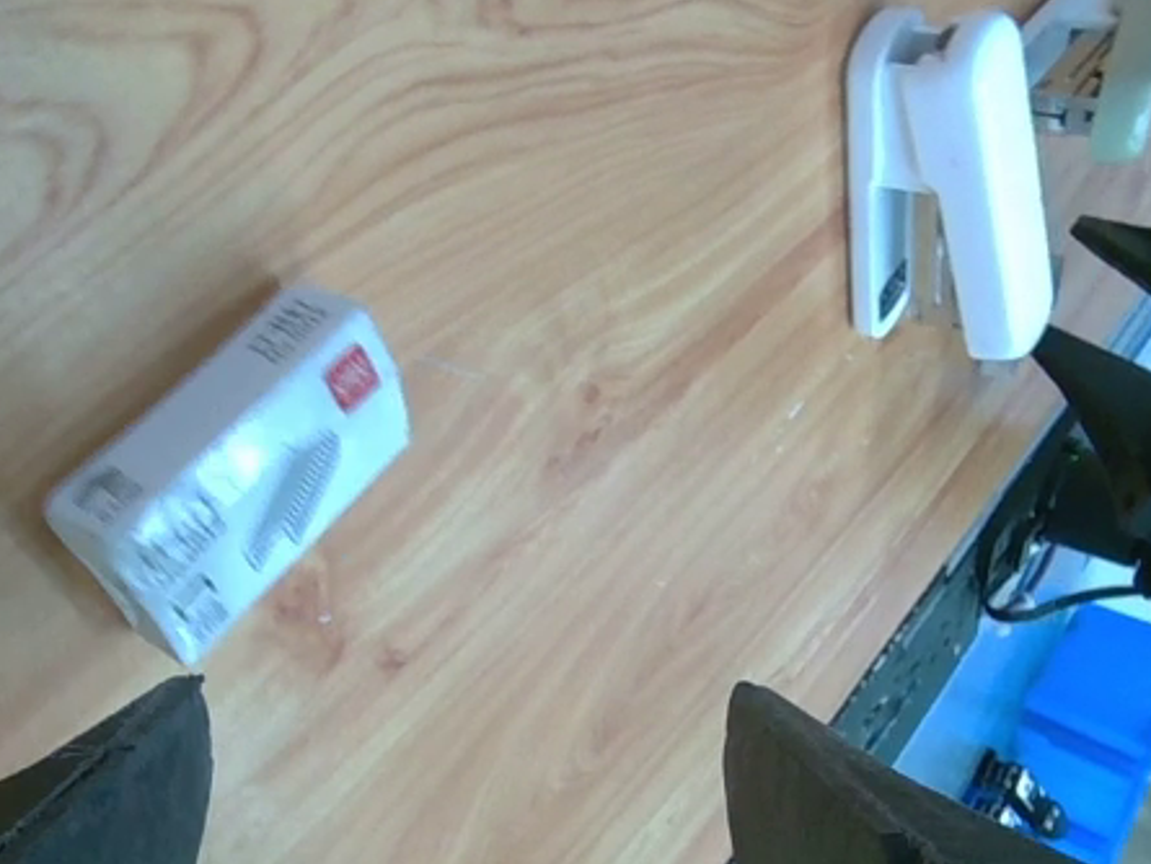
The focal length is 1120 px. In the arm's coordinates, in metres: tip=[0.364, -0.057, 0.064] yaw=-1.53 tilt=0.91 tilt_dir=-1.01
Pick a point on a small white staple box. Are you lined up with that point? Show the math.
Small white staple box: at (228, 505)
Spot straight below the gripper: (258, 591)
Error right in the image ≈ -0.006 m
Error up in the image ≈ 0.018 m
Image right, in the arm's axes = (cos(yaw), sin(yaw)) = (cos(-1.53), sin(-1.53)) = (0.041, -0.999)
Image up, in the arm's axes = (-sin(yaw), cos(yaw)) = (0.999, 0.041)
Move = error right × image right + error up × image up = -0.006 × (0.041, -0.999) + 0.018 × (0.999, 0.041) = (0.018, 0.007) m
Target = tip + move = (0.364, -0.057) + (0.018, 0.007) = (0.382, -0.050) m
Length of the move = √(0.018² + 0.007²) = 0.019 m
Lined up (within 0.02 m)? 0.019 < 0.02, so yes
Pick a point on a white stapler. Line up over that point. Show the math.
White stapler: at (950, 172)
Spot straight below the gripper: (258, 591)
Error right in the image ≈ 0.232 m
Error up in the image ≈ 0.042 m
Image right, in the arm's axes = (cos(yaw), sin(yaw)) = (cos(-1.53), sin(-1.53)) = (0.041, -0.999)
Image up, in the arm's axes = (-sin(yaw), cos(yaw)) = (0.999, 0.041)
Move = error right × image right + error up × image up = 0.232 × (0.041, -0.999) + 0.042 × (0.999, 0.041) = (0.051, -0.230) m
Target = tip + move = (0.364, -0.057) + (0.051, -0.230) = (0.415, -0.287) m
Length of the move = √(0.051² + (-0.230)²) = 0.236 m
Lined up before moving (within 0.02 m)? 0.236 ≥ 0.02, so no
